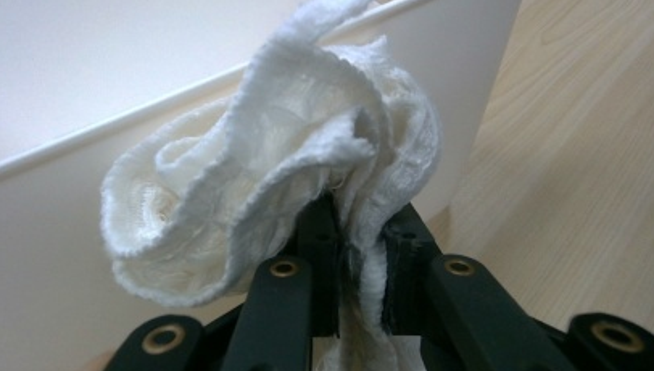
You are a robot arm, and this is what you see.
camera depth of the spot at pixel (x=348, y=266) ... 8.7 centimeters.
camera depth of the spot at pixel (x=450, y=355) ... 6.3 centimeters.
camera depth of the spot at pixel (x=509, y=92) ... 27.2 centimeters.
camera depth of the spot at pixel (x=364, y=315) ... 8.4 centimeters.
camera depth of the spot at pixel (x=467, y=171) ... 23.4 centimeters.
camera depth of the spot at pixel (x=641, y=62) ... 27.1 centimeters.
